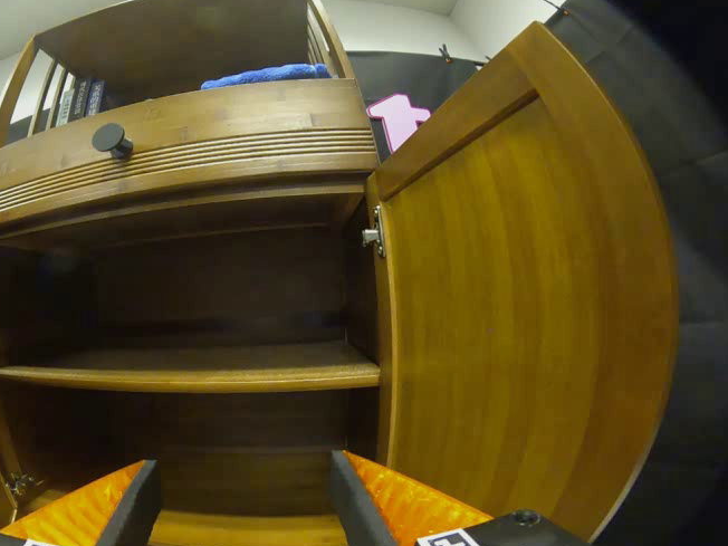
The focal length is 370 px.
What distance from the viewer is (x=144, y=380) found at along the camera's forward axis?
33.2 centimetres

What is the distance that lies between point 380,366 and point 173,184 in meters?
0.32

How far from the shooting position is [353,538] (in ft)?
0.30

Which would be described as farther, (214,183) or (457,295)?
(214,183)

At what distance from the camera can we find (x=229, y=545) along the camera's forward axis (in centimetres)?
35.1

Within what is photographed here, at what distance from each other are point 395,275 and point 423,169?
126 mm

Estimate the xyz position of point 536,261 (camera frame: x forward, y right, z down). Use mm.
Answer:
(160, 85, -8)

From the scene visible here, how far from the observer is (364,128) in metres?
0.40

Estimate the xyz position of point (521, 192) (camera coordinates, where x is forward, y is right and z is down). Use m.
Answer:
(0.164, 0.082, -0.045)

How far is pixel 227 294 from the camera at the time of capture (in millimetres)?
707

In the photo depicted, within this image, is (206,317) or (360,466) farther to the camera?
(206,317)

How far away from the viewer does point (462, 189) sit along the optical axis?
0.714ft

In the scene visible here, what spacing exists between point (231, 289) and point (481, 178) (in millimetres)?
630

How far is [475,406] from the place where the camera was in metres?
0.21

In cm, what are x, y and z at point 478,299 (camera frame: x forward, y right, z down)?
(21.4, 7.2, 1.6)

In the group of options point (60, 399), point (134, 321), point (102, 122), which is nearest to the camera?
point (102, 122)

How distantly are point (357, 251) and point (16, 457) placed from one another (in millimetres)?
664

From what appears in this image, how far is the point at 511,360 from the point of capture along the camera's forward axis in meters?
0.18

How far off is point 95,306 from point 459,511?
0.82m

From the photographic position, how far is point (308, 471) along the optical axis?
635 mm

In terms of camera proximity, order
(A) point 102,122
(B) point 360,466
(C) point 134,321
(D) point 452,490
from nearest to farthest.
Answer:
(B) point 360,466 → (D) point 452,490 → (A) point 102,122 → (C) point 134,321

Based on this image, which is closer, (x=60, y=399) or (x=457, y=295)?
(x=457, y=295)

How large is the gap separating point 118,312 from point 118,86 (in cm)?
66.7
